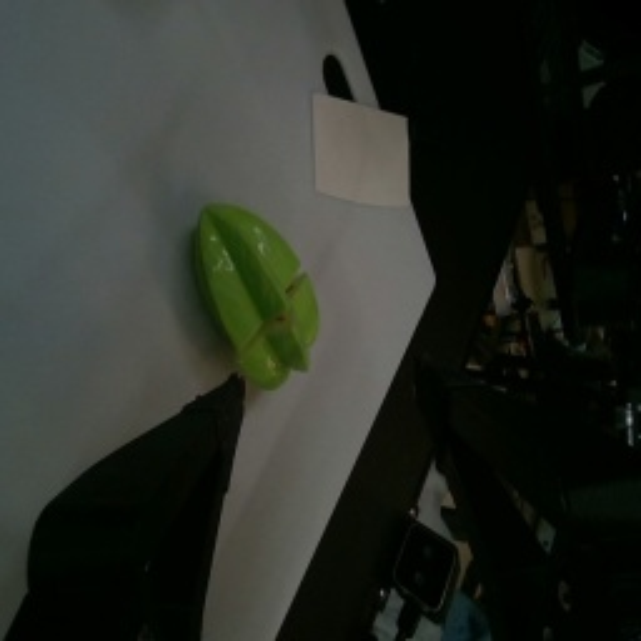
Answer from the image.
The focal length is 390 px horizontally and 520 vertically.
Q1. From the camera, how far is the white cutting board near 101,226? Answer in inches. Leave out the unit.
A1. 7.8

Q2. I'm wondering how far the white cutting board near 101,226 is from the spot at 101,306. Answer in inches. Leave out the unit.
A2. 1.2

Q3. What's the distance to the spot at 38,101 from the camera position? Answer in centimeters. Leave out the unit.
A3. 18.2

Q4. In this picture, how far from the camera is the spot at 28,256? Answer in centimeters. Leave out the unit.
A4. 17.8

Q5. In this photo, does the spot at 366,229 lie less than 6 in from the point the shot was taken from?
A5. No.

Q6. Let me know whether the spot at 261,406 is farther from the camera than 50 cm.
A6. No.

